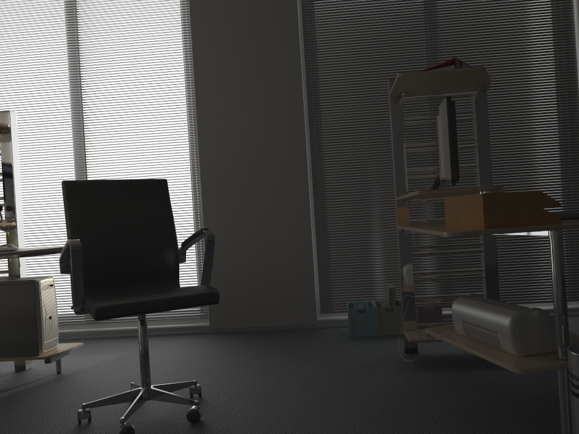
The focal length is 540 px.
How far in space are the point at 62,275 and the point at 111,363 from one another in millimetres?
1193

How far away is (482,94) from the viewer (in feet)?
10.0

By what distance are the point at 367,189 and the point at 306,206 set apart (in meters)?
0.47

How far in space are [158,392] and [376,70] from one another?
2.78 m

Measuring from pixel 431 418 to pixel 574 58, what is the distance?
303cm

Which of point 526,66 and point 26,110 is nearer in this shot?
point 526,66

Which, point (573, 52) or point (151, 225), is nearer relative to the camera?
point (151, 225)

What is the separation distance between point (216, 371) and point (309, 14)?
265 centimetres

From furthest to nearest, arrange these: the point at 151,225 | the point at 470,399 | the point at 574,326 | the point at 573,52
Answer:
the point at 573,52 → the point at 574,326 → the point at 151,225 → the point at 470,399

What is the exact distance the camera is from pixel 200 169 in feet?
13.3

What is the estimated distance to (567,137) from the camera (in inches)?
154

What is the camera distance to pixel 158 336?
4.03m

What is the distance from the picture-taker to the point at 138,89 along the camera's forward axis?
4287 mm

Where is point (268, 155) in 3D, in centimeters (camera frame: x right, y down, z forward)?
(-16, -45, 401)

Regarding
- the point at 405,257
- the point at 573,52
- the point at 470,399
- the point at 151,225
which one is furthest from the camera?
the point at 573,52

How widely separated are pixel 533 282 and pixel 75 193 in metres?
3.15

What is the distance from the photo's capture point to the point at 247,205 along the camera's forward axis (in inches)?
159

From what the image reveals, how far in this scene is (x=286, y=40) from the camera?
158 inches

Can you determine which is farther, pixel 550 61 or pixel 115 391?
pixel 550 61

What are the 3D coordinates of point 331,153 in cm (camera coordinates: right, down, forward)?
(32, -47, 405)

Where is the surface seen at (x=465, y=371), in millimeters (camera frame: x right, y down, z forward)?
(867, 764, 2675)

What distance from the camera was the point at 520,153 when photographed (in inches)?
155

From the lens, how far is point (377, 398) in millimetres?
2371
